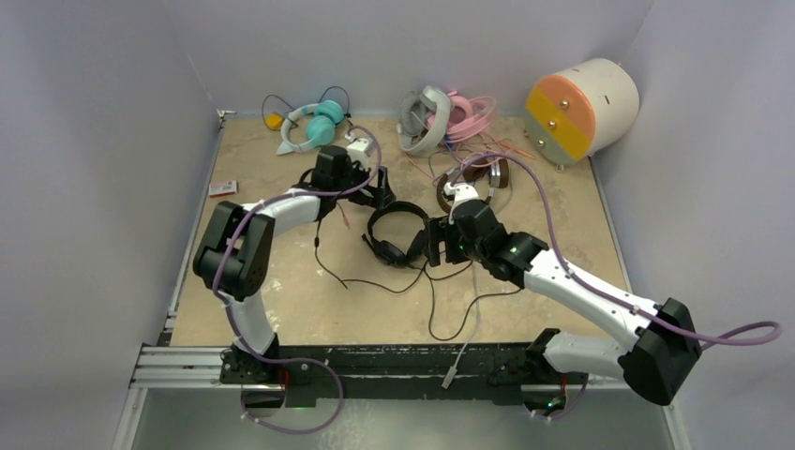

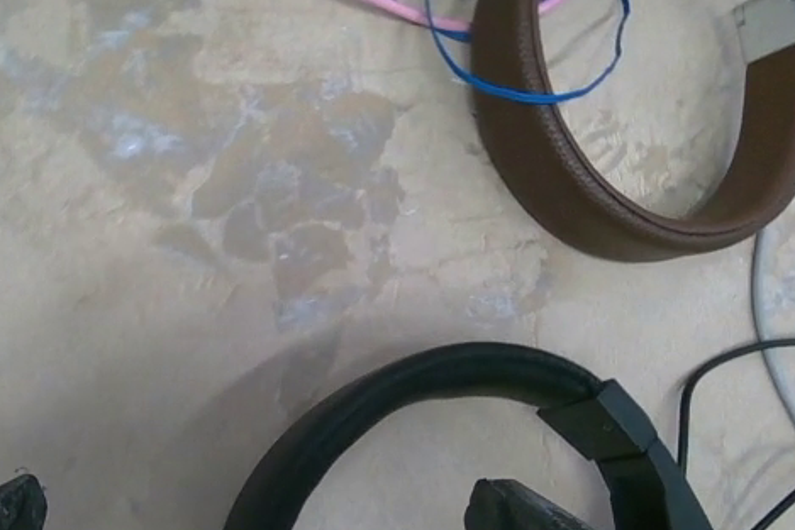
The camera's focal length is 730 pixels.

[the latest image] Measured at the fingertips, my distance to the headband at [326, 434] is 49 mm.
